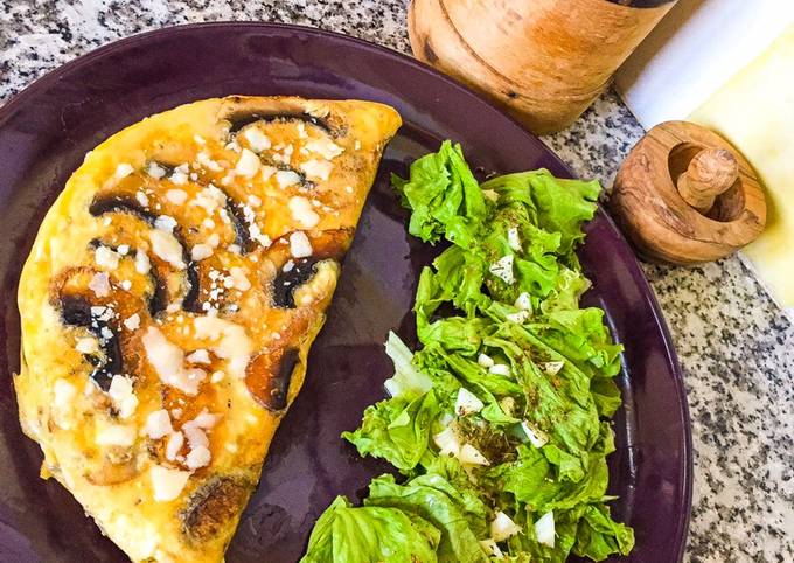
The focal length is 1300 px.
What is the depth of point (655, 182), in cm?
53.7
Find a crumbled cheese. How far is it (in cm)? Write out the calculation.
Pixel: (171, 362)
Edge pixels: (146, 331), (196, 391)
Size in the image = √((196 − 146)² + (391 − 331)²) = 78 px
Physical size ≈ 2.7 cm
Distance = focal length × physical size / size in the image = 1300 × 2.7 / 78 = 45.0 cm
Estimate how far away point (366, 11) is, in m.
0.573
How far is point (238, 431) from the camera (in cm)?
45.2
